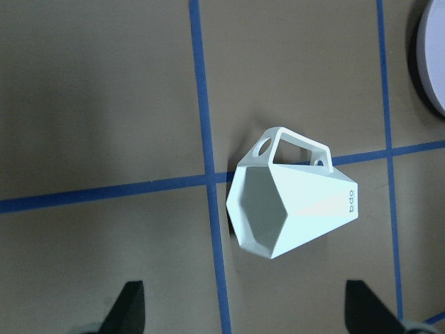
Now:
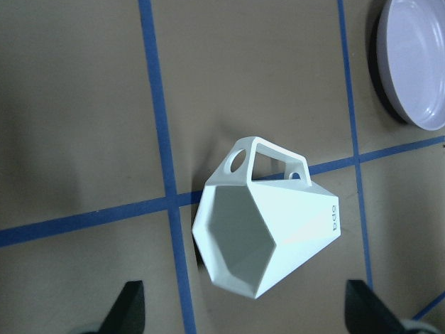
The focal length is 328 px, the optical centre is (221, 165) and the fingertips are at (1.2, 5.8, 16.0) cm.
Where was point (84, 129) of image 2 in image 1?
[143, 117]
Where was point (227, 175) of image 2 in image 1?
[254, 158]
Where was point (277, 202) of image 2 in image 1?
[295, 182]
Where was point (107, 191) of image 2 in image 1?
[159, 166]
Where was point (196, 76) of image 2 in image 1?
[235, 74]
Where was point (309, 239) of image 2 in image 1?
[323, 216]
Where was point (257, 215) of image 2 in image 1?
[275, 191]
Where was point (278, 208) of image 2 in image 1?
[295, 187]
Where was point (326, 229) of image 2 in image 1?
[343, 210]
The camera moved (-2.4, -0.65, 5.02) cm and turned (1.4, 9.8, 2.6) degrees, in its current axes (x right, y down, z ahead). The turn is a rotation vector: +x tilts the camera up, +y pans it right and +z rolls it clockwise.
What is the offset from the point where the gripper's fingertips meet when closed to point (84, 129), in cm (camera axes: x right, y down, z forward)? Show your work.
In image 1: (143, 117)
Lens distortion: small
Without the rotation = (143, 117) rotated by (-1.4, -9.8, -2.6) degrees = (79, 128)
Parallax in x = 79 - 84 = -5 px, too small to triangulate
Estimated depth ≈ 22.0 cm
Right of the camera = (x - centre x) × depth / focal length = (84 - 221) × 22.0 / 328 = -9.2 cm
Down from the camera = (y - centre y) × depth / focal length = (129 - 165) × 22.0 / 328 = -2.4 cm
From the fingertips = (right, down, depth) - fingertips = (-9.2, -2.4, 22.0) - (1.2, 5.8, 16.0) = (-10.4, -8.2, 6.0) cm
Between the fingers? no
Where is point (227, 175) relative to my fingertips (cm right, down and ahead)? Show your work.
In image 1: (254, 158)
Lens distortion: small
Without the rotation = (254, 158) rotated by (-1.4, -9.8, -2.6) degrees = (198, 166)
Parallax in x = 198 - 227 = -29 px
Pixels from centre = 198 - 221 = -23 px
Depth = (focal length × move right - pixels from centre × move ahead) / parallax = (328 × (-2.4) - (-23) × 5.02) / (-29) = (-787.2 - (-115.46)) / (-29) = -671.74 / (-29) = 23.2 cm
Right of the camera = (x - centre x) × depth / focal length = (227 - 221) × 23.2 / 328 = 0.4 cm
Down from the camera = (y - centre y) × depth / focal length = (175 - 165) × 23.2 / 328 = 0.7 cm
From the fingertips = (right, down, depth) - fingertips = (0.4, 0.7, 23.2) - (1.2, 5.8, 16.0) = (-0.8, -5.1, 7.2) cm
Between the fingers? no
